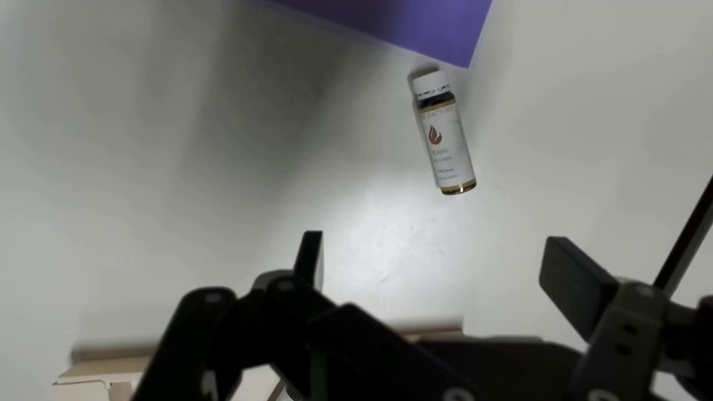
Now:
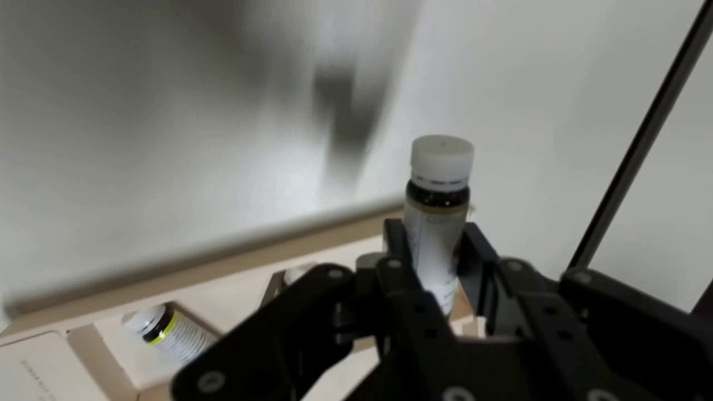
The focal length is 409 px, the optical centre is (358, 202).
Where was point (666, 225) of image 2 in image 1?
out of view
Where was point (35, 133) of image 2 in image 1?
[139, 227]
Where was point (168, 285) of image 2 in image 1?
hidden
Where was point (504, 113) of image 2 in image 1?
[510, 270]
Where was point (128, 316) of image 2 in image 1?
hidden
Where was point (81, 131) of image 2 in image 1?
[169, 230]
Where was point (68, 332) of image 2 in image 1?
[110, 387]
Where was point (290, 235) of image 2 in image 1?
hidden
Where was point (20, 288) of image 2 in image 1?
[88, 342]
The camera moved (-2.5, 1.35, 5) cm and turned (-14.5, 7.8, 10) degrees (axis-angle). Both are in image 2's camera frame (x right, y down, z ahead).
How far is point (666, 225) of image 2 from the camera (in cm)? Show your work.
Match in image 1: out of view, so can't triangulate
Depth by eye ≈ 35.1 cm
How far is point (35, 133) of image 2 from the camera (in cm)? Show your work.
Match in image 1: (139, 227)
Lens distortion: small
With the camera's turn undone = (139, 227) rotated by (14.5, -7.8, -10) degrees = (59, 167)
Shift in y = 167 - 133 = 34 px
Pixels from centre = 167 - 202 = -35 px
Depth = (focal length · move down - pixels from centre · move ahead) / shift = (409 · 1.35 - (-35) · 5) / 34 = (552.15 - (-175)) / 34 = 727.15 / 34 = 21.4 cm
